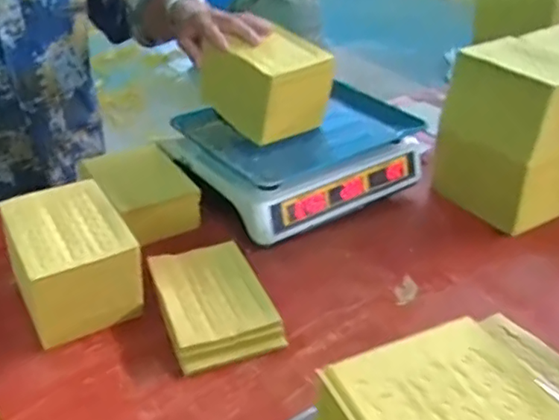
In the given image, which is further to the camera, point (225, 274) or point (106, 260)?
point (225, 274)

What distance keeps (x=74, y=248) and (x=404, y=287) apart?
0.395m

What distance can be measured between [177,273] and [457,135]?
16.88 inches

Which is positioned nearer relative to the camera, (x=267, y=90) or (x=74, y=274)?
(x=74, y=274)

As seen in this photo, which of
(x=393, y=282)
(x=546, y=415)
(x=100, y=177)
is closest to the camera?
(x=546, y=415)

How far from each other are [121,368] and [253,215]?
0.834 ft

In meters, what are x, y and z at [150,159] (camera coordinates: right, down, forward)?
(-0.192, -0.075, 0.871)

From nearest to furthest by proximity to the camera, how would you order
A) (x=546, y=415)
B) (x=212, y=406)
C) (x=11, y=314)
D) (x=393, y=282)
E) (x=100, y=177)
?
(x=546, y=415) < (x=212, y=406) < (x=11, y=314) < (x=393, y=282) < (x=100, y=177)

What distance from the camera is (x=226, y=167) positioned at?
0.774 meters

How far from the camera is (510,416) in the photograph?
13.22 inches

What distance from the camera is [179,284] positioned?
0.694 metres

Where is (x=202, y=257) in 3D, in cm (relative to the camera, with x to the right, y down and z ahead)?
(-9.7, 6.0, 73.7)

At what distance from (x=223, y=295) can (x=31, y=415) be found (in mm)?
237

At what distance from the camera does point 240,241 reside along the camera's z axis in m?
0.785

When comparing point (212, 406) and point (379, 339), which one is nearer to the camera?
point (212, 406)

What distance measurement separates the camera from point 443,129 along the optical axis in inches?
33.68

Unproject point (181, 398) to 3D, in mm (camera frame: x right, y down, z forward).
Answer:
(-98, 189, 587)

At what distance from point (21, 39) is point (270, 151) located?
1.387ft

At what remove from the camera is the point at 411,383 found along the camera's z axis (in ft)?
1.153

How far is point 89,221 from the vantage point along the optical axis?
0.661m

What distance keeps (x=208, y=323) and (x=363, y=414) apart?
13.39 inches

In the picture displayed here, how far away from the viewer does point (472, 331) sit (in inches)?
15.30

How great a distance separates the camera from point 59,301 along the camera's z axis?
1.982 feet
